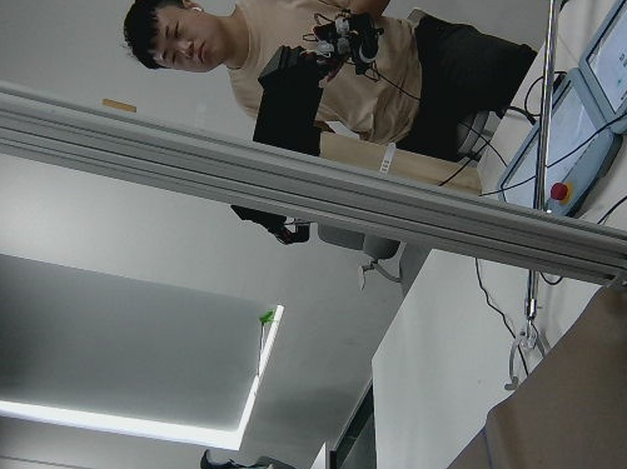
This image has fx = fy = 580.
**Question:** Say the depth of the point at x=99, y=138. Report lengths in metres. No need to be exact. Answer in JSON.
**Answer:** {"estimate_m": 0.53}

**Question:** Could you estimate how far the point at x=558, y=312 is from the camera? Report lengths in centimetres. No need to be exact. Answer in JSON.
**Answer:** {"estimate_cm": 94}

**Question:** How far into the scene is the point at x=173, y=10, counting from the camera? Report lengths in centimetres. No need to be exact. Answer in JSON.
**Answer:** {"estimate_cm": 149}

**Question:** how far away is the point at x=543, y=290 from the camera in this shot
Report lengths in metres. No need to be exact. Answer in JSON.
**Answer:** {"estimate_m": 1.00}

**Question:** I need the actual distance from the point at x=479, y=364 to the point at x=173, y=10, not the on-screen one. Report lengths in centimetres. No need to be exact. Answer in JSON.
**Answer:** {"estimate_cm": 114}

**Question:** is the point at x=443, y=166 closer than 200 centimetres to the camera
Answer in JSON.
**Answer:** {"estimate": true}

